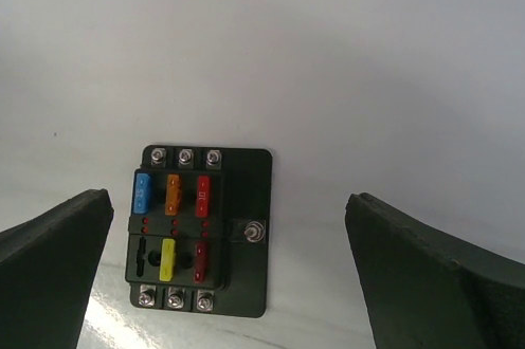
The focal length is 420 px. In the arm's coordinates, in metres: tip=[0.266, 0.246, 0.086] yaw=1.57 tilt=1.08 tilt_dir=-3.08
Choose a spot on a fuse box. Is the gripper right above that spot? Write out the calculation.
Fuse box: at (201, 200)
Where the gripper would land: (241, 210)
Error right in the picture ≈ -0.016 m
Error up in the picture ≈ 0.003 m
Picture right, in the arm's axes = (cos(yaw), sin(yaw)) = (cos(1.57), sin(1.57)) = (0.001, 1.000)
Picture up, in the arm's axes = (-sin(yaw), cos(yaw)) = (-1.000, 0.001)
Move = error right × picture right + error up × picture up = -0.016 × (0.001, 1.000) + 0.003 × (-1.000, 0.001) = (-0.003, -0.016) m
New position = tip + move = (0.266, 0.246) + (-0.003, -0.016) = (0.263, 0.230) m
Distance to move = √((-0.003)² + (-0.016)²) = 0.016 m
Lined up (within 0.02 m)? 0.016 < 0.02, so yes
